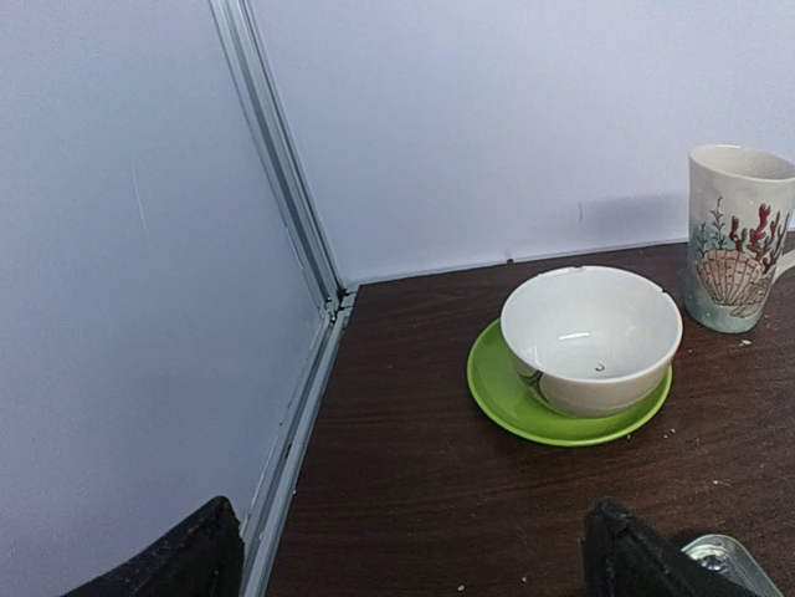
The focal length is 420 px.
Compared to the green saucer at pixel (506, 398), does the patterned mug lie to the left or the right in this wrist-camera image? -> Right
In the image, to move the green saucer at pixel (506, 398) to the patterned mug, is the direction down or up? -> Up
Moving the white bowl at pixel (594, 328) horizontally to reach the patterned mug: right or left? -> Right
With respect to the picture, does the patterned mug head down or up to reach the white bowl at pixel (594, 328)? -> Down
